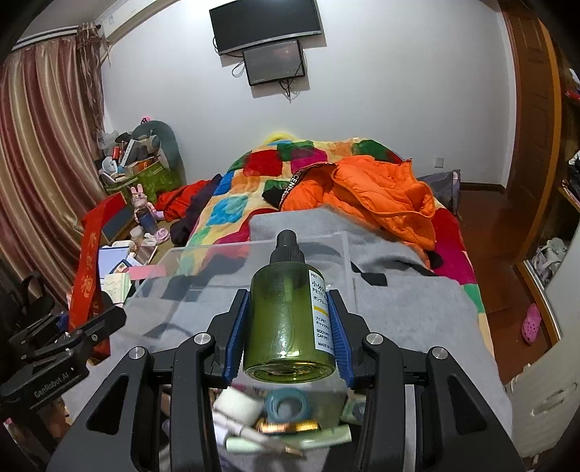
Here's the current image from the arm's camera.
camera to the spot at (251, 130) distance pls
Answer in centimeters. 155.2 cm.
the depth at the spot at (118, 342), in centimeters? 24.5 cm.
Let me know the depth of the spot at (257, 344). Answer in centimeters. 8.6 cm.
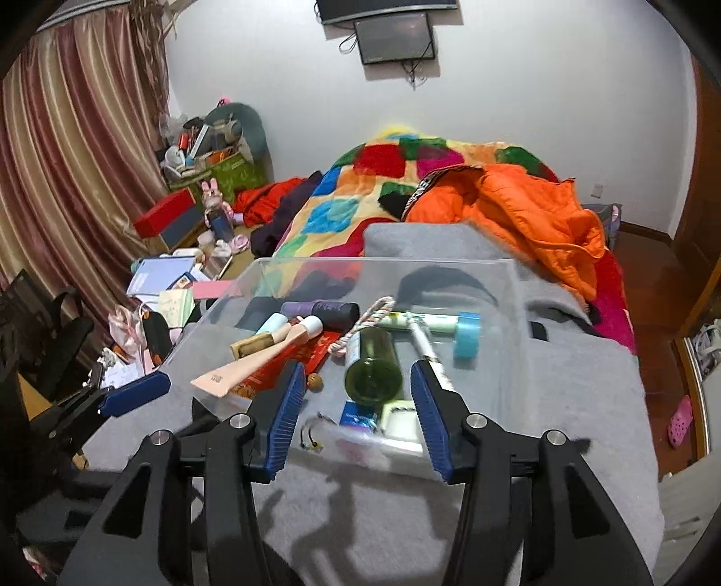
camera to the spot at (554, 151) distance pls
Answer in centimeters. 114.4 cm.
the depth at the spot at (499, 99), in centimeters? 106.4 cm.
Let me know the depth of the spot at (326, 80). Answer in centimeters. 124.4 cm.
